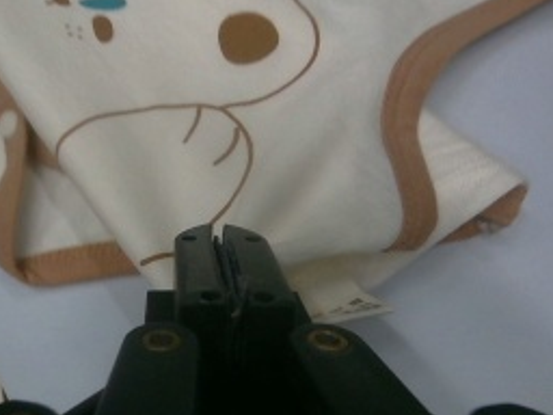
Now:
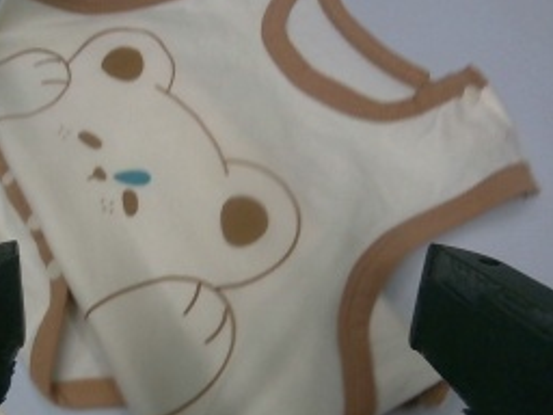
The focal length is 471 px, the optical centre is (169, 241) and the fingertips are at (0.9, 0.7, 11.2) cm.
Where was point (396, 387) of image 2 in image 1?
[460, 199]
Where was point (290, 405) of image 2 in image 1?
[333, 212]
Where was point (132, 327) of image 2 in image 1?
[118, 152]
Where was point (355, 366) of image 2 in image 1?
[409, 170]
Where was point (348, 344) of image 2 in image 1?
[398, 148]
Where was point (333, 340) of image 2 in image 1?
[379, 143]
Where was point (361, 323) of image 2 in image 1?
[410, 127]
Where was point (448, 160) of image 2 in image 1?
out of view
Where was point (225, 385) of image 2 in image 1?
[245, 204]
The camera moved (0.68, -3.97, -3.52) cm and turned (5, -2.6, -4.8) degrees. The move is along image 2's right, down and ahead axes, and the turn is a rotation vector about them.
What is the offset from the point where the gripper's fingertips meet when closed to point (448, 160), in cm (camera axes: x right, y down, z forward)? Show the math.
Match in image 1: out of view, so can't triangulate
Estimated depth: about 20.8 cm
Right of the camera = (x - centre x) * depth / focal length = (448 - 169) * 20.8 / 471 = 12.3 cm
Down from the camera = (y - centre y) * depth / focal length = (160 - 241) * 20.8 / 471 = -3.6 cm
From the fingertips = (right, down, depth) - fingertips = (12.3, -3.6, 20.8) - (0.9, 0.7, 11.2) = (11.4, -4.3, 9.6) cm
Between the fingers? no
